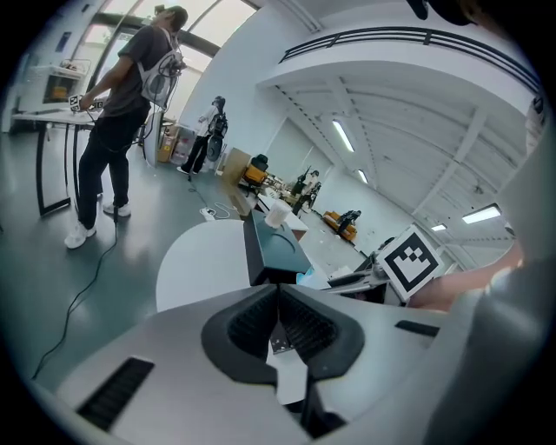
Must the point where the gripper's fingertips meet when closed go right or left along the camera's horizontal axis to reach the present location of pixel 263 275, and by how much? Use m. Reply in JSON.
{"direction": "left", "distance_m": 0.034}

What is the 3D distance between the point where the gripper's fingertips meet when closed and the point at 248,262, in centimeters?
23.0

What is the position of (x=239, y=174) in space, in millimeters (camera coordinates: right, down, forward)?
(-1085, -1348, 3650)

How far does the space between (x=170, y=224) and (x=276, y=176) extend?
4038 mm

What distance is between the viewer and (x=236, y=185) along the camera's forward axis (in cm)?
381.6

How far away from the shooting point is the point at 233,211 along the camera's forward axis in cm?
191.8

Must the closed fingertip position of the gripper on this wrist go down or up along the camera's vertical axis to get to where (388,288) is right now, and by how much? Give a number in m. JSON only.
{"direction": "down", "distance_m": 0.033}

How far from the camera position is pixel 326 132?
3.804m

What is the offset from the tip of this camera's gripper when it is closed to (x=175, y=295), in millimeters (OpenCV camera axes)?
(-173, 70, 56)

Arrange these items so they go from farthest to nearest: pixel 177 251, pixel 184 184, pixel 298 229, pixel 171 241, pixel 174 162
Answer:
pixel 174 162 → pixel 184 184 → pixel 298 229 → pixel 171 241 → pixel 177 251

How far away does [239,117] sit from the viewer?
106.99 inches

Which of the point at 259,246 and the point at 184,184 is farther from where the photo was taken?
the point at 184,184

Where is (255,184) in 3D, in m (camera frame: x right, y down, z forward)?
(-0.607, -1.046, 3.750)

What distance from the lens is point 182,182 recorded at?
181.8 centimetres

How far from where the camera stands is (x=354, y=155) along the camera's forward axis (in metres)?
3.994

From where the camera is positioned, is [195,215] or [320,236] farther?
[320,236]

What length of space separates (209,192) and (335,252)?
3581 mm

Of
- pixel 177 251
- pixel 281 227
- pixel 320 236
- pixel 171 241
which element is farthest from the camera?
pixel 320 236

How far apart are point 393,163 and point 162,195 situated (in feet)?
15.775

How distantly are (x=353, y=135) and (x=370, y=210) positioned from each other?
11.858 feet

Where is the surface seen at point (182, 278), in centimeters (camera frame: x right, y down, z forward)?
(-17.0, 10.6, 19.9)

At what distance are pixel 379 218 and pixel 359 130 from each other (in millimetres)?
4007

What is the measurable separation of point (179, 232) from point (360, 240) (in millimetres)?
6324

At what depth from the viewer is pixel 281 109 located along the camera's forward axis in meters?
3.078

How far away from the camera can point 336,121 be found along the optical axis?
2.221 meters

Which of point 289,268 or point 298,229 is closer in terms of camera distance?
point 289,268

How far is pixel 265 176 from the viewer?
12.316ft
